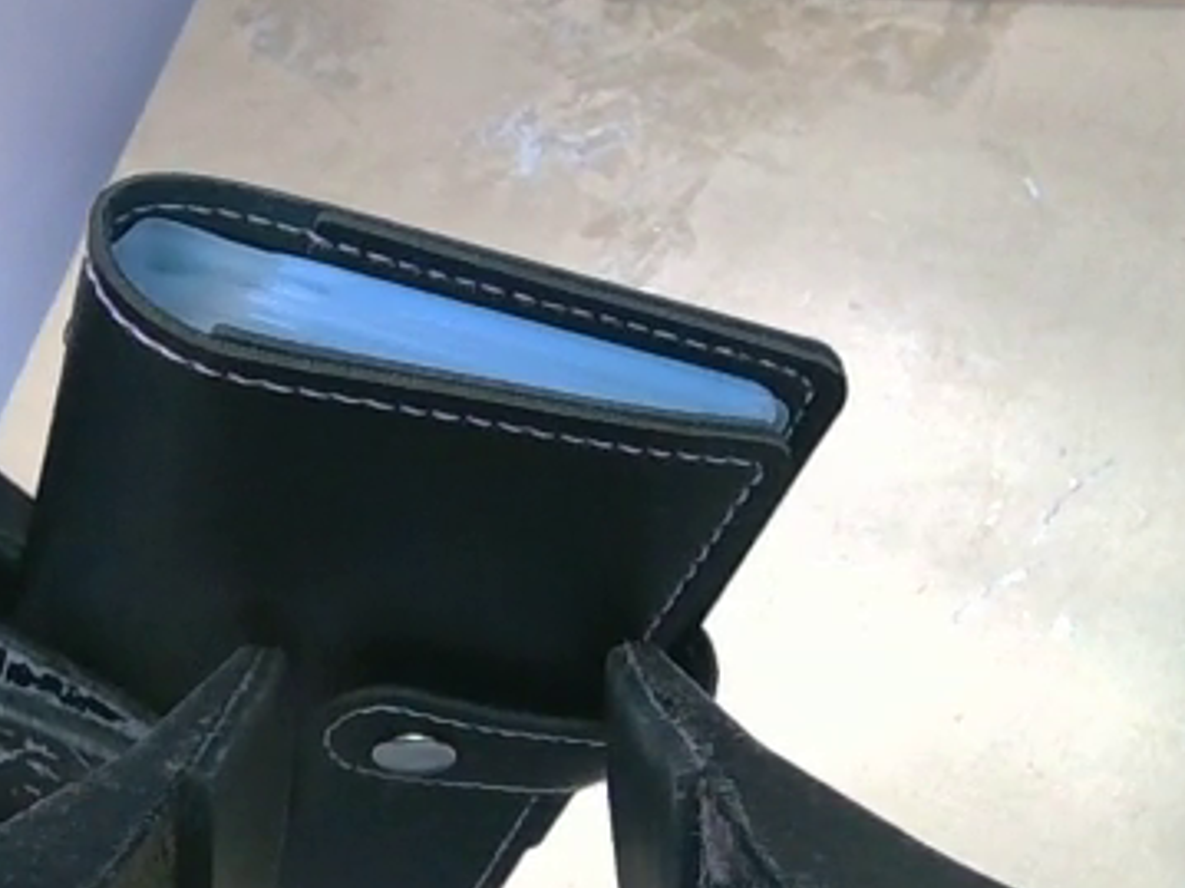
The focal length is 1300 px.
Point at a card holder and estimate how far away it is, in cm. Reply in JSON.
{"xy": [430, 467], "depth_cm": 12.3}
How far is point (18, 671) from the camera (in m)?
0.14
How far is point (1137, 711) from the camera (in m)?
0.40
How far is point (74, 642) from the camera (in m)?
0.15
